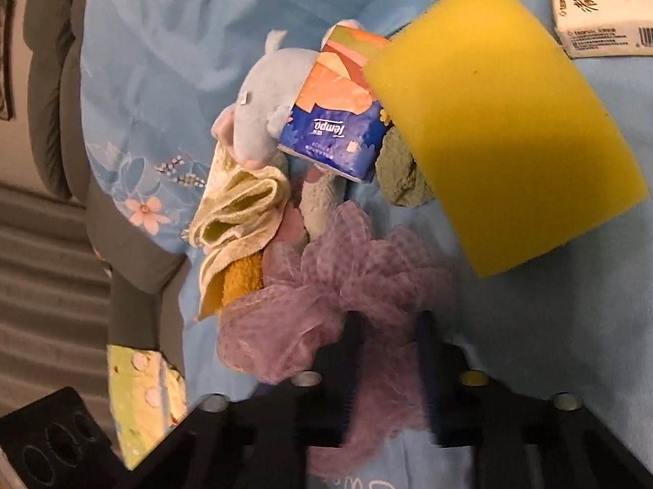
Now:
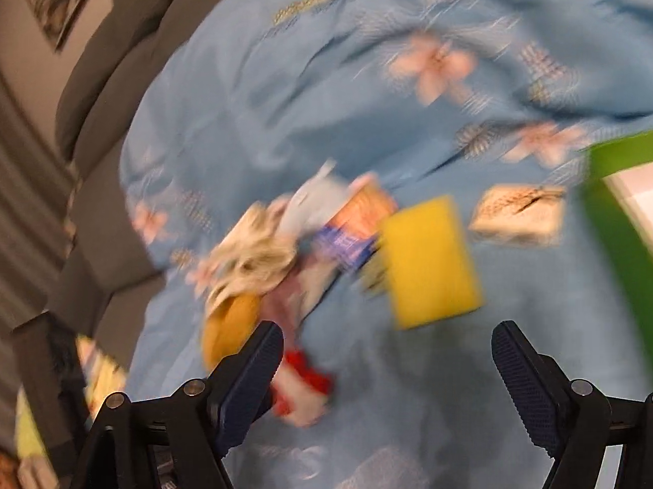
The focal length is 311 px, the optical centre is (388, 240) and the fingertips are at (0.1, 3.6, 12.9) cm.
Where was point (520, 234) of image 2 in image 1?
out of view
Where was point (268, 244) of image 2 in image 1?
[244, 182]
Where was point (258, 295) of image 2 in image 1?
[254, 255]
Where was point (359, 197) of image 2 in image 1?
[331, 48]
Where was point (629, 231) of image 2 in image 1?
out of view
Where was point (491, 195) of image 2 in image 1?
out of view
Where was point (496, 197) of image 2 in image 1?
out of view
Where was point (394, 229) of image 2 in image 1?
[407, 62]
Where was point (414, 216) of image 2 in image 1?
[440, 25]
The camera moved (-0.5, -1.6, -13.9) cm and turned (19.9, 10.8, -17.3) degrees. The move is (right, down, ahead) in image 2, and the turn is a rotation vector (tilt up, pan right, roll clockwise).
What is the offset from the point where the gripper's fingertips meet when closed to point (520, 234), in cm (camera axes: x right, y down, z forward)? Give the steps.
Same point in image 1: out of view, so can't triangulate
Depth: about 24.3 cm
Right of the camera: about 11.0 cm
Down from the camera: about -0.5 cm
Offset = (right, down, depth) - fingertips = (11.0, -0.5, 24.3) - (0.1, 3.6, 12.9) = (10.9, -4.1, 11.4) cm
Between the fingers? no
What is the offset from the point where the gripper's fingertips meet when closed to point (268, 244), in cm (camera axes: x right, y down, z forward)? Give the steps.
Same point in image 1: (244, 182)
Lens distortion: noticeable, but triangulation still works here
Without the rotation = (244, 182) rotated by (-19.9, -10.8, 17.3) degrees = (181, 236)
Parallax in x = 181 - 268 = -87 px
Pixels from centre = 181 - 388 = -207 px
Depth = (focal length * move right - pixels from centre * move ahead) / parallax = (311 * (-0.5) - (-207) * (-13.9)) / (-87) = (-155.5 - 2877.3) / (-87) = -3032.8 / (-87) = 34.9 cm
Right of the camera: about -14.3 cm
Down from the camera: about 0.5 cm
Offset = (right, down, depth) - fingertips = (-14.3, 0.5, 34.9) - (0.1, 3.6, 12.9) = (-14.4, -3.1, 22.0) cm
Between the fingers? no
